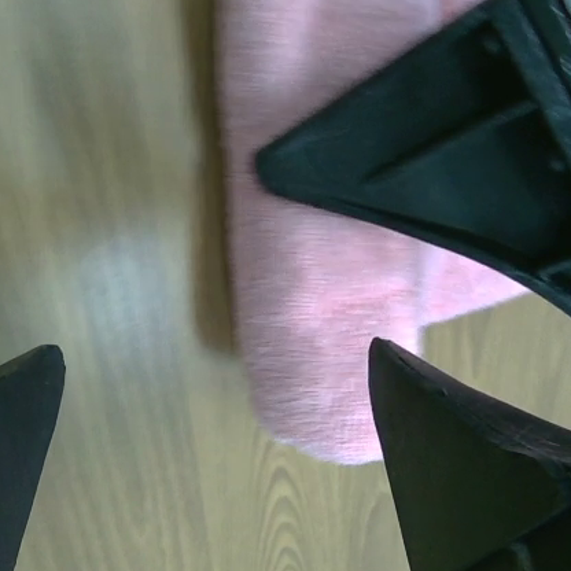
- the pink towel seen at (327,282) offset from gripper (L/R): right by 1.4 in
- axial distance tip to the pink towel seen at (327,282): 1.3 in
